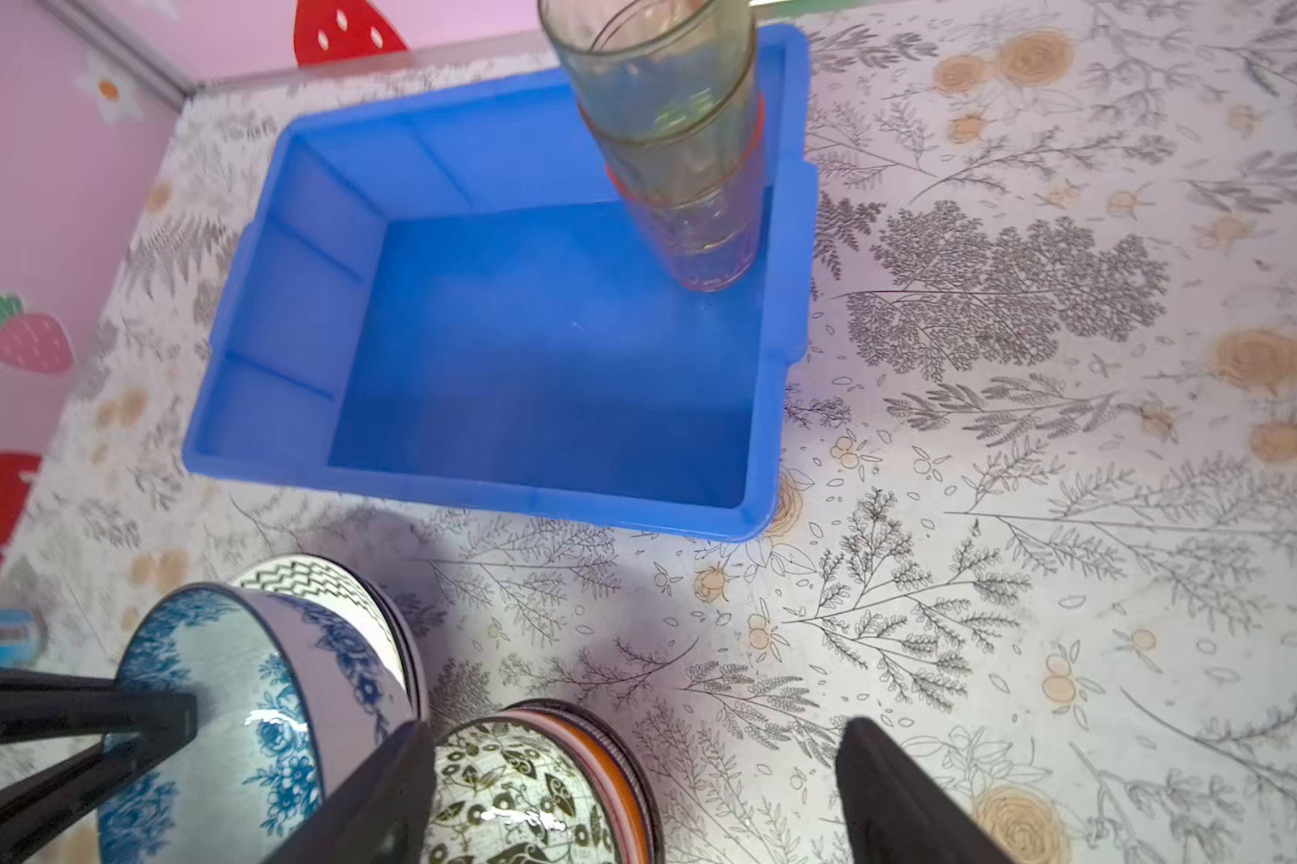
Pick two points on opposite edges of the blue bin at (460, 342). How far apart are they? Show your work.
True size: about 24.1 cm
Opposite edges: (481, 508), (535, 74)
Apparent size = sqrt((535 - 481)^2 + (508 - 74)^2) = 437 px
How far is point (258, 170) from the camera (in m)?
0.54
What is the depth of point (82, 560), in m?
0.49
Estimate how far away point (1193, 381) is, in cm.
26.0
